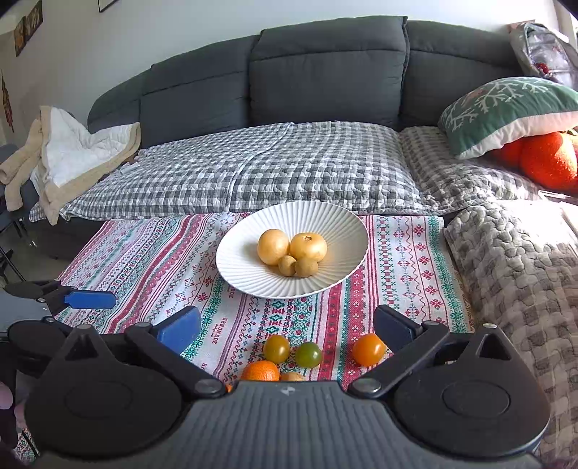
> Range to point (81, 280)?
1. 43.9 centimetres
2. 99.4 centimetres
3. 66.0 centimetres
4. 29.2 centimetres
1
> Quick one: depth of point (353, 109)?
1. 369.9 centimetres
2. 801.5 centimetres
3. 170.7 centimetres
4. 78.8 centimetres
4
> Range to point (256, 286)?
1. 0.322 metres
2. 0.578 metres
1
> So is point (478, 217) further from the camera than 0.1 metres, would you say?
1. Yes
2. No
1
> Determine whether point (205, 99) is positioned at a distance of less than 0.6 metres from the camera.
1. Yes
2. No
2
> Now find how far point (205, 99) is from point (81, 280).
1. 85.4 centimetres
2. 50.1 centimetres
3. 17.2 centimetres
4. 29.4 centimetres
1
